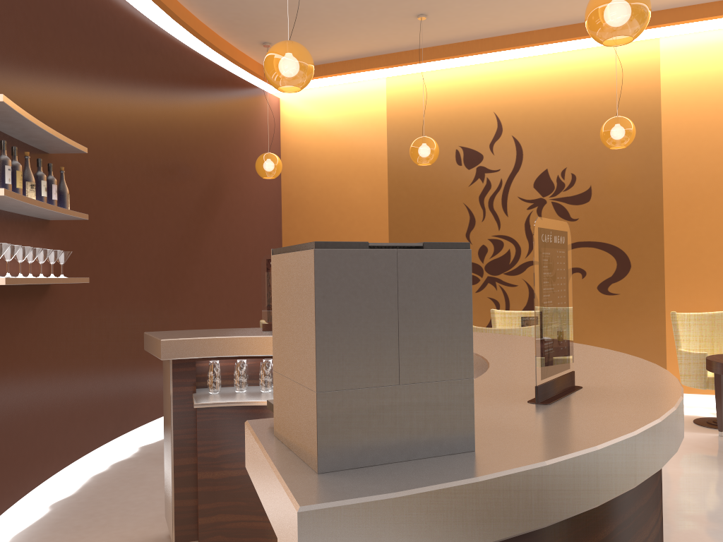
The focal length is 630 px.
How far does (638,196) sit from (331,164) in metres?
3.69

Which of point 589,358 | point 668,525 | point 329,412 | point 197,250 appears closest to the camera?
point 329,412

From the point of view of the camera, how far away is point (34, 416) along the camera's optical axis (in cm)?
391

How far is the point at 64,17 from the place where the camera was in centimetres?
443

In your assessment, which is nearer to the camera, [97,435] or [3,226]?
[3,226]

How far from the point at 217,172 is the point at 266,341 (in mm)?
4302

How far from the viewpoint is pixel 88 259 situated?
472 centimetres

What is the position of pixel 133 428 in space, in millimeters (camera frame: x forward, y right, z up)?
(5379, -1962, -1350)

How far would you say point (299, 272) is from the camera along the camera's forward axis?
3.22 feet

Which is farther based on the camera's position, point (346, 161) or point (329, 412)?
point (346, 161)

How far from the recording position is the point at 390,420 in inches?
37.7

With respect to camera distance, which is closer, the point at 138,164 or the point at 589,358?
the point at 589,358

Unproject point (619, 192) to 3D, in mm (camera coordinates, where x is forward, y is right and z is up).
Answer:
(6812, 2808, 857)

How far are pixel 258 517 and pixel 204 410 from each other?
1.83ft

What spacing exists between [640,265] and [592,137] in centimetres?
149

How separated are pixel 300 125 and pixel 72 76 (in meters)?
4.01

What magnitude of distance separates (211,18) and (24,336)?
3.88m

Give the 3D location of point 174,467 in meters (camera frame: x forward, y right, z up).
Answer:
(3.08, -0.92, -0.97)

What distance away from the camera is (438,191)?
7582 millimetres

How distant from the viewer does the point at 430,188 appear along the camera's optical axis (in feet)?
25.0

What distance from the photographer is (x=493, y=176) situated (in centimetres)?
733

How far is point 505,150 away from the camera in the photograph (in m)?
7.28

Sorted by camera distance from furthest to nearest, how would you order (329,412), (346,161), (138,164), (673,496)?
1. (346,161)
2. (138,164)
3. (673,496)
4. (329,412)
